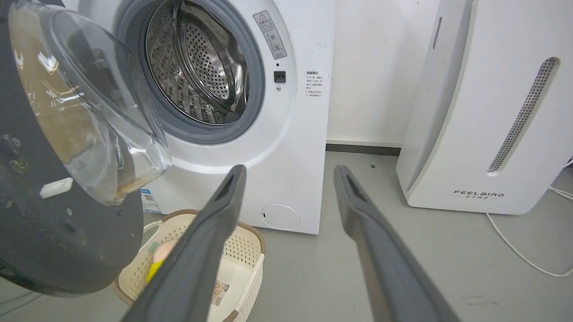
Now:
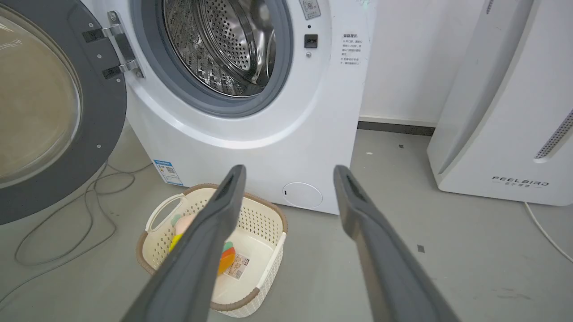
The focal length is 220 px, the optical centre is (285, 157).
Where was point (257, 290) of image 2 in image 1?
[235, 313]
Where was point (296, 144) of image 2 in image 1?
[272, 167]
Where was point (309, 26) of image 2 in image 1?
[277, 64]
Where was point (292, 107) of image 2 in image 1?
[266, 134]
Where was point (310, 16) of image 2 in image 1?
[278, 56]
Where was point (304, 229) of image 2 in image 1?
[283, 250]
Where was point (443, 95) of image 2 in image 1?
[406, 119]
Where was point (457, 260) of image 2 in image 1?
[429, 271]
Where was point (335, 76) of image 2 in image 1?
[303, 106]
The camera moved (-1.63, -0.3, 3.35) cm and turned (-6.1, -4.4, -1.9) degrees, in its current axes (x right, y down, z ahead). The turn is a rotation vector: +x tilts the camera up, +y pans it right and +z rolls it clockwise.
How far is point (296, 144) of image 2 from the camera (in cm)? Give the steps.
In image 1: (272, 167)
Lens distortion: small
Without the rotation = (272, 167) rotated by (6.1, 4.4, 1.9) degrees = (289, 143)
Disparity in x = 289 - 296 = -7 px, too small to triangulate
Depth by eye ≈ 49.9 cm
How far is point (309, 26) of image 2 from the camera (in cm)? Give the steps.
In image 1: (277, 64)
Lens distortion: small
Without the rotation = (277, 64) rotated by (6.1, 4.4, 1.9) degrees = (298, 35)
Disparity in x = 298 - 309 = -11 px
Pixels from centre = 298 - 285 = 13 px
Depth = (focal length · move right - pixels from centre · move ahead) / disparity = (220 · (-1.63) - 13 · 3.35) / (-11) = (-358.6 - 43.55) / (-11) = -402.15 / (-11) = 36.6 cm
